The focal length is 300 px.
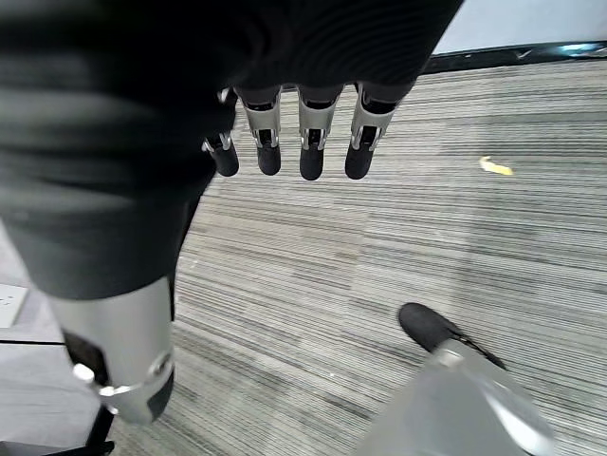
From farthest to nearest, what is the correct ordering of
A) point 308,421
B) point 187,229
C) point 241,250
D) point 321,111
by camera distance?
1. point 187,229
2. point 241,250
3. point 308,421
4. point 321,111

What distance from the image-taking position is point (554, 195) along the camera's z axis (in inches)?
21.39

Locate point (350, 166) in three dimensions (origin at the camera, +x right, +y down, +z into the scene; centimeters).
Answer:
(3.6, -4.5, 17.6)

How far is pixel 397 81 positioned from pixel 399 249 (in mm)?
578

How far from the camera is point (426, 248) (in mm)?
606

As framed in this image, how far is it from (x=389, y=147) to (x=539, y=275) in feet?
1.320

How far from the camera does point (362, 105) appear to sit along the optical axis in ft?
0.421

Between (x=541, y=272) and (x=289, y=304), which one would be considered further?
(x=289, y=304)

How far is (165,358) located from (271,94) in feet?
0.350

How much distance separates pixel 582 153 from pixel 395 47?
0.706 metres

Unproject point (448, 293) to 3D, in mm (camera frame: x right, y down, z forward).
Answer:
(300, 96, 562)

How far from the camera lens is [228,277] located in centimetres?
79.0

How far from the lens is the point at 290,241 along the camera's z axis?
29.56 inches

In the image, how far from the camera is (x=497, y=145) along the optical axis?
2.024 feet

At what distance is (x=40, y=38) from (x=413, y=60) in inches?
3.26

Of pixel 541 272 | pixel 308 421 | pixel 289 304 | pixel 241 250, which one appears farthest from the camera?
pixel 241 250

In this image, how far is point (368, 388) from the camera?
1.859 feet

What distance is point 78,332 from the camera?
6.2 cm

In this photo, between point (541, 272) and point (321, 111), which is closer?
point (321, 111)

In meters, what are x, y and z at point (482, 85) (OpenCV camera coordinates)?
(0.440, -0.357, 0.679)

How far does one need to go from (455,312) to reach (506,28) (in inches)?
22.46

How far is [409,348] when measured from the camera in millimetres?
560

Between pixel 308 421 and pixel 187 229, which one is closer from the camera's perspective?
pixel 308 421
